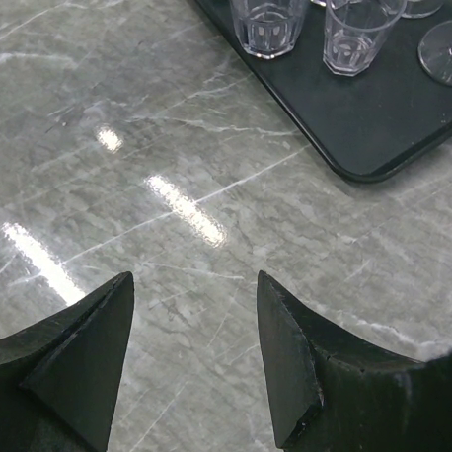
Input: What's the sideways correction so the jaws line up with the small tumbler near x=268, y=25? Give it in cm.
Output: Right 6.2cm
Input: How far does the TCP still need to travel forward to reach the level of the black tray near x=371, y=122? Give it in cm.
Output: Around 23.5cm
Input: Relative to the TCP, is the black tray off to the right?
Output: Yes
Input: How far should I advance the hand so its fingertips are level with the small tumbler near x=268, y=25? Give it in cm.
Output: Around 31.1cm
